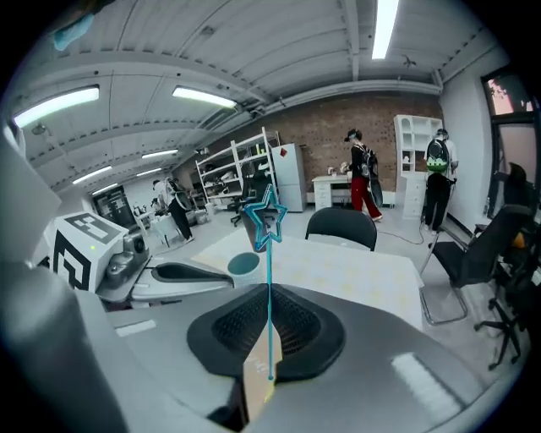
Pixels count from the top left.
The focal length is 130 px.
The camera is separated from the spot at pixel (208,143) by 398 cm.
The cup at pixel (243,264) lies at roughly 31 cm from the camera.
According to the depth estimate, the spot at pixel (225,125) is 295 cm from the camera.
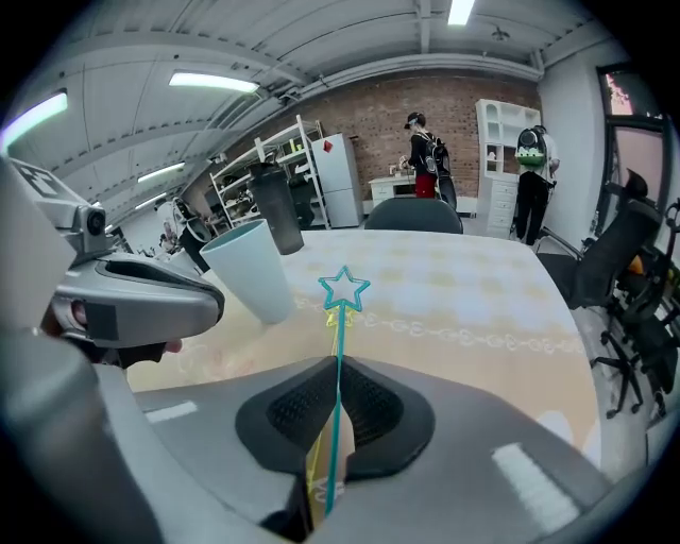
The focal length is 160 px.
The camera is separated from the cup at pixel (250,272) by 14 cm.
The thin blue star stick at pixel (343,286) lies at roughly 24 cm from the camera.
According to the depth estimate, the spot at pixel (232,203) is 336 cm from the camera.
